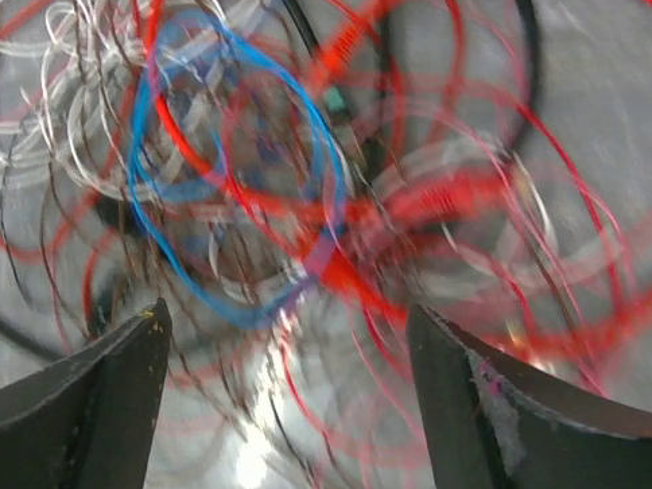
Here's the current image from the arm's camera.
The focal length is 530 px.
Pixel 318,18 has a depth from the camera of 264 mm.
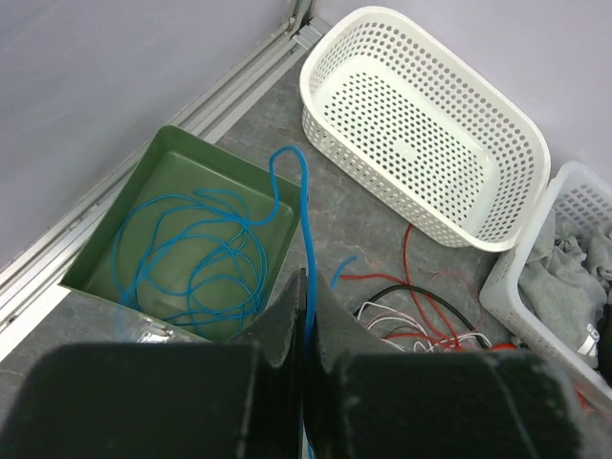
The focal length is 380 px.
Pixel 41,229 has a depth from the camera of 414 mm.
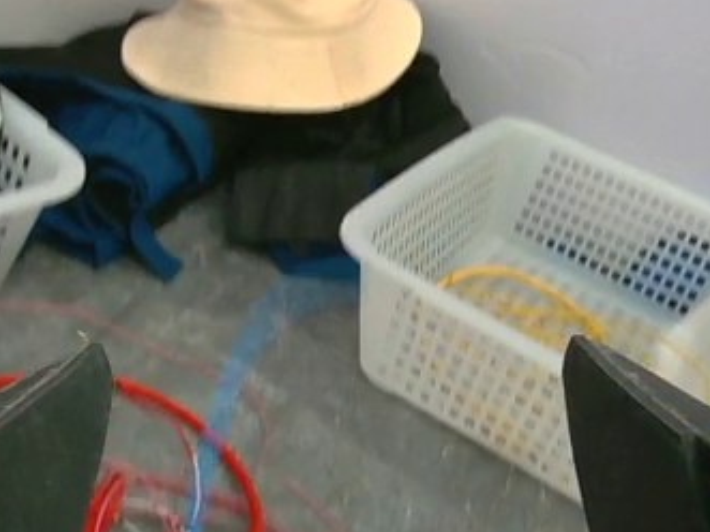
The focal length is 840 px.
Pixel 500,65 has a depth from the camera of 764 mm.
